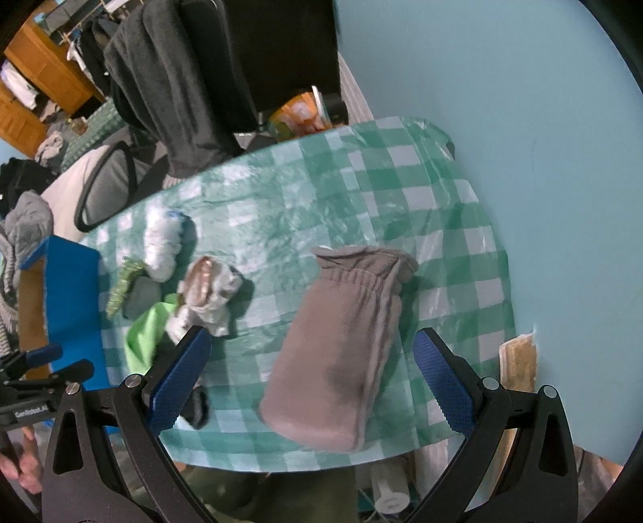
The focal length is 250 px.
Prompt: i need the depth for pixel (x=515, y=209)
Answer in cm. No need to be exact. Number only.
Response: 18

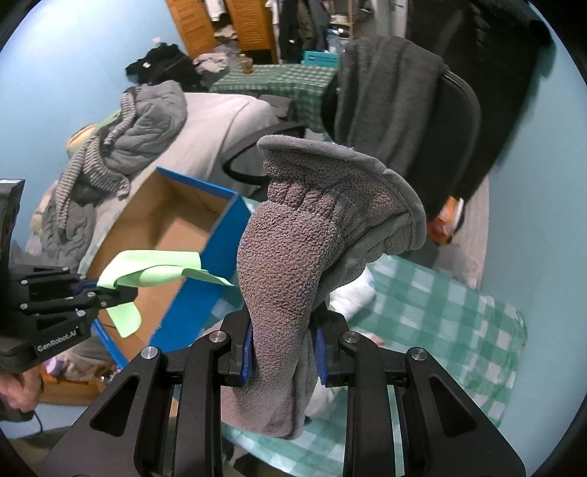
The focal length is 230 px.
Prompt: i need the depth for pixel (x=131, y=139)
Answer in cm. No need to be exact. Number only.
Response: 89

